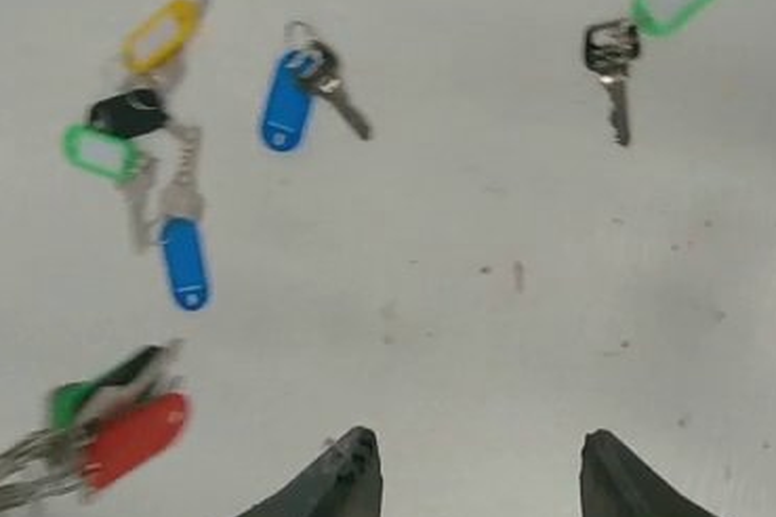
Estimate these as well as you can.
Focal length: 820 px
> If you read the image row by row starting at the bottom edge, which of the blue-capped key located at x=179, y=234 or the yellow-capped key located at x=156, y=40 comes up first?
the blue-capped key
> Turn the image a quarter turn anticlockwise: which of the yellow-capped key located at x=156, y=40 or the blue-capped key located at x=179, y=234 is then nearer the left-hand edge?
the yellow-capped key
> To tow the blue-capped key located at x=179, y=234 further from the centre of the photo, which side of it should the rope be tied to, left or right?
left
